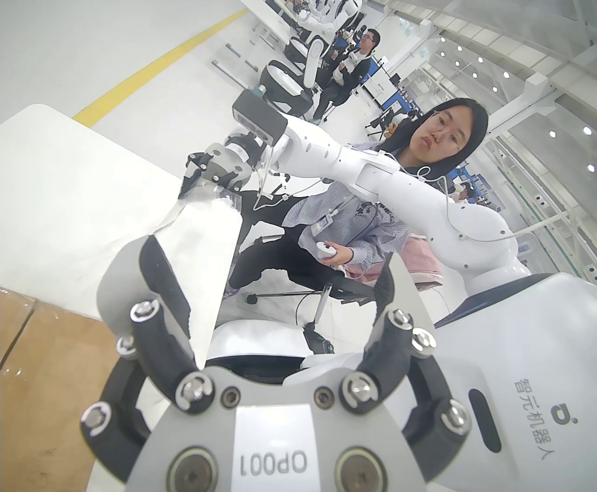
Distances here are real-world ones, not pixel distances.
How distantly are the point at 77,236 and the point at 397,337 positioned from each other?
580mm

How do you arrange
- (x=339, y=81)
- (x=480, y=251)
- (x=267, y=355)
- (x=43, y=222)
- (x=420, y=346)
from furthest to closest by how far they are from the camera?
1. (x=339, y=81)
2. (x=267, y=355)
3. (x=43, y=222)
4. (x=480, y=251)
5. (x=420, y=346)

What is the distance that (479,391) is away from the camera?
251 mm

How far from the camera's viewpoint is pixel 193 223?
610 millimetres

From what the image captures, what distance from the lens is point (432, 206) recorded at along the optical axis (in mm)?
405

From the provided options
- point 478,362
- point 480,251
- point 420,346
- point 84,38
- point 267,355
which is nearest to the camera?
point 420,346

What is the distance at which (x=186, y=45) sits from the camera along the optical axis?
2200mm

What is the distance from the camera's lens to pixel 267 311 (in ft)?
4.751

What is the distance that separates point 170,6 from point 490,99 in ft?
21.376

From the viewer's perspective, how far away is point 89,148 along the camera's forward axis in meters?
0.517

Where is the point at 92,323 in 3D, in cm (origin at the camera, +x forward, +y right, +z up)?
(26.7, -23.9, -10.2)

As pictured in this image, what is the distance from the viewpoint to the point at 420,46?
542.0cm

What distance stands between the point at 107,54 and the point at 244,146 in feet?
6.877

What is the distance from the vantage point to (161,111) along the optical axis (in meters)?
1.612

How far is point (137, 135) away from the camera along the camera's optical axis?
1398 mm

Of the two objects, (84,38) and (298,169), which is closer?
(298,169)

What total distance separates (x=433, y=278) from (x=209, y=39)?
342.5cm

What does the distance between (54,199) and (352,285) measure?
96.2 centimetres

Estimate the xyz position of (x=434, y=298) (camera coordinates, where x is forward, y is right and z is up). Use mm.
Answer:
(3319, 2300, -865)

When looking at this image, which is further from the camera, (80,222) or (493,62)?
(493,62)

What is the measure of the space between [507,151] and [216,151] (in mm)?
6620

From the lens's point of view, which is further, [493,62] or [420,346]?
[493,62]

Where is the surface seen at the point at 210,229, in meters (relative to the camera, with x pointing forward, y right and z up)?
(0.636, -0.210, 0.037)
